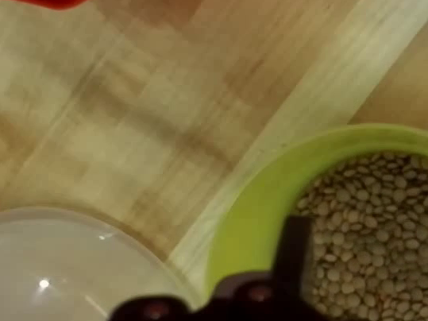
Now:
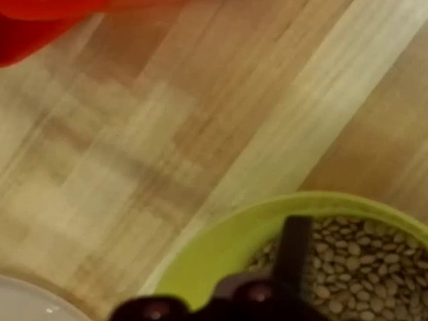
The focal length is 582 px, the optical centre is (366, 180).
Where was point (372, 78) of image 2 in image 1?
[417, 21]
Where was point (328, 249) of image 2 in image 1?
[376, 183]
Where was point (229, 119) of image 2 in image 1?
[278, 61]
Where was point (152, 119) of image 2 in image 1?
[204, 61]
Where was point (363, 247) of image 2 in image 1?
[409, 180]
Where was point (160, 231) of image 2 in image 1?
[213, 168]
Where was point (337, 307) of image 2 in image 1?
[384, 236]
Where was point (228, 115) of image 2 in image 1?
[278, 57]
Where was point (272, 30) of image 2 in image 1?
out of view
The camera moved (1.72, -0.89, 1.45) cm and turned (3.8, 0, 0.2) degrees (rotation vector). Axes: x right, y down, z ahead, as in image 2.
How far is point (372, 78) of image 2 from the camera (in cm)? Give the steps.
Same point in image 1: (417, 21)
Lens distortion: small
Corrected for the turn = (417, 21) rotated by (-3.8, 0, -0.2) degrees = (416, 62)
Parallax in x = 416 - 372 = 44 px
Pixels from centre = 416 - 366 = 50 px
Depth = (focal length · move right - pixels from centre · move ahead) / parallax = (582 · 1.72 - 50 · 1.45) / 44 = (1001.04 - 72.5) / 44 = 928.54 / 44 = 21.1 cm
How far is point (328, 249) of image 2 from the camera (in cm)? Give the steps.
Same point in image 1: (376, 183)
Lens distortion: small
Corrected for the turn = (376, 183) rotated by (-3.8, 0, -0.2) degrees = (376, 222)
Parallax in x = 376 - 328 = 48 px
Pixels from centre = 376 - 366 = 10 px
Depth = (focal length · move right - pixels from centre · move ahead) / parallax = (582 · 1.72 - 10 · 1.45) / 48 = (1001.04 - 14.5) / 48 = 986.54 / 48 = 20.6 cm
